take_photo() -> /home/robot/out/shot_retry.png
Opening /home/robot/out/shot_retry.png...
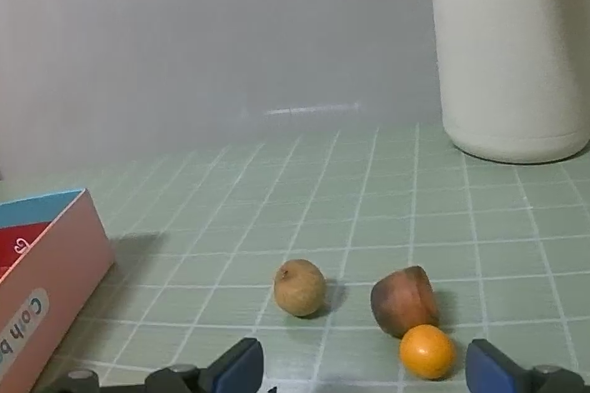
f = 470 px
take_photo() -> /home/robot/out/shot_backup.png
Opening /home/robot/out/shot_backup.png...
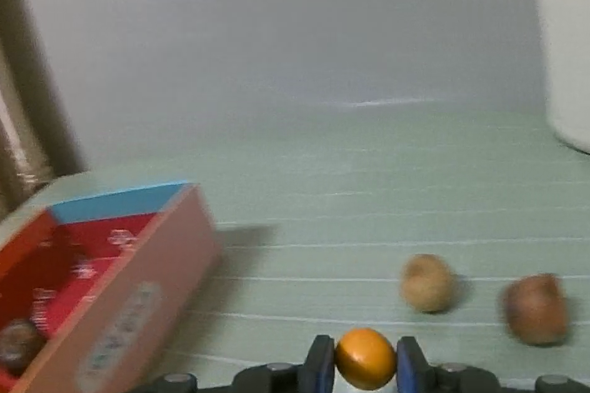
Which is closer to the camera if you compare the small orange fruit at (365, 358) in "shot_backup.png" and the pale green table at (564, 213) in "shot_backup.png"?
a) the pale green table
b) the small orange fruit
b

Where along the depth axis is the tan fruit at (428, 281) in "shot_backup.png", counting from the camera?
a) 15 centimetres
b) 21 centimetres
b

